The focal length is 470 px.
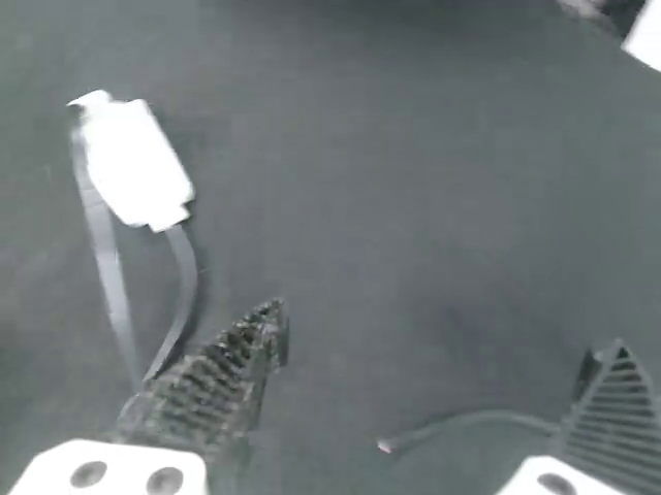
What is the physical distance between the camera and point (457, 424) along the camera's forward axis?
0.785 feet

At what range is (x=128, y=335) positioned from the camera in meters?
0.224

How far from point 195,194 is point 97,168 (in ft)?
0.156

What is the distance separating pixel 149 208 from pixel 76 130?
51mm

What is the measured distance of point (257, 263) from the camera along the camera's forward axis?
0.764 feet

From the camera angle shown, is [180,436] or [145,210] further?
[145,210]

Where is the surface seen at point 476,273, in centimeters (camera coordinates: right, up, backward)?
(7.9, -1.7, -24.5)

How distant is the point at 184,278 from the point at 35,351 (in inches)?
2.92

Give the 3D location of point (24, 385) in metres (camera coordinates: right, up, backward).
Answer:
(-0.139, -0.067, -0.217)

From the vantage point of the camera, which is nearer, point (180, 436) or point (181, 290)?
point (180, 436)

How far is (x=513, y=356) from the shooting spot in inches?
9.65

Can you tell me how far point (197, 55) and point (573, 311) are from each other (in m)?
0.236

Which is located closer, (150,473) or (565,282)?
(150,473)

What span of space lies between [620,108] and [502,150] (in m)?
0.074

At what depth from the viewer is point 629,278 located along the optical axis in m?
0.255

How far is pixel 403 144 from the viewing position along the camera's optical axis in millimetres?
245

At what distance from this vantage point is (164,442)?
3.22 inches

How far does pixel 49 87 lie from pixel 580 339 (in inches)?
11.72

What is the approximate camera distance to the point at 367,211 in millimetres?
241

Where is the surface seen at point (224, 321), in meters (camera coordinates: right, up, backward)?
(-0.049, -0.039, -0.229)

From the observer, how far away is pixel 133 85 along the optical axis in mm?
231
